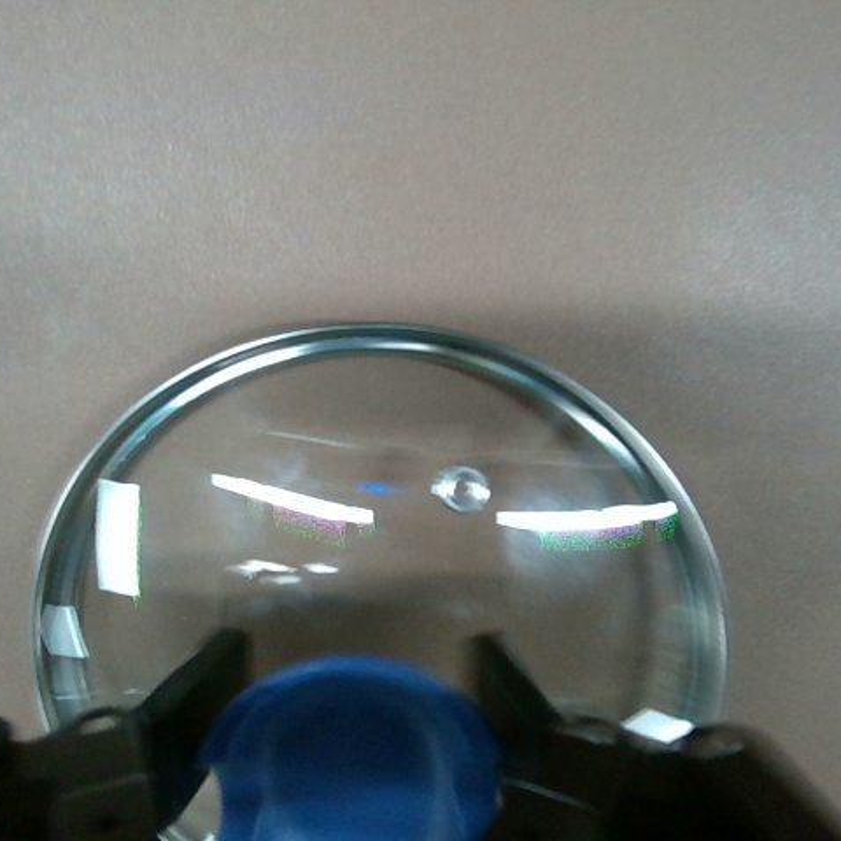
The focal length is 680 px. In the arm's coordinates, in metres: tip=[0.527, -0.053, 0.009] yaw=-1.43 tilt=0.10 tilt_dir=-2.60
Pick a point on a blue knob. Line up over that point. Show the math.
Blue knob: at (353, 745)
Going straight down, the gripper lands at: (357, 684)
Offset right in the image ≈ 0.001 m
Offset up in the image ≈ 0.013 m, after correcting for the viewing angle (in raw pixels, the point is below the landing spot)
Image right, in the arm's axes = (cos(yaw), sin(yaw)) = (cos(-1.43), sin(-1.43)) = (0.140, -0.990)
Image up, in the arm's axes = (-sin(yaw), cos(yaw)) = (0.990, 0.140)
Move = offset right × image right + offset up × image up = 0.001 × (0.140, -0.990) + 0.013 × (0.990, 0.140) = (0.013, 0.001) m
New position = tip + move = (0.527, -0.053) + (0.013, 0.001) = (0.540, -0.052) m
Length of the move = √(0.013² + 0.001²) = 0.013 m
Lined up already (within 0.02 m)? 0.013 < 0.02, so yes
